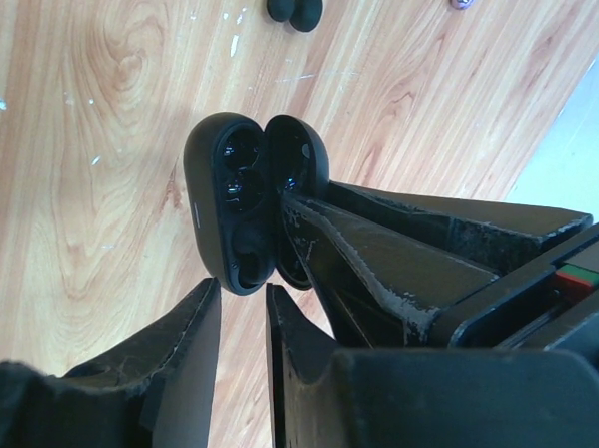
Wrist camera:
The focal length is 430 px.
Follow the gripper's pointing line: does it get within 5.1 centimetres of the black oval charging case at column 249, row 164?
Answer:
Yes.
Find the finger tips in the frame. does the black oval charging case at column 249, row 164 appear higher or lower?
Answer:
Higher.
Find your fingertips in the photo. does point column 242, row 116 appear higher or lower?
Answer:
Higher.
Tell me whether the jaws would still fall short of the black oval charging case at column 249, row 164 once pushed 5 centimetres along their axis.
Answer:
No.
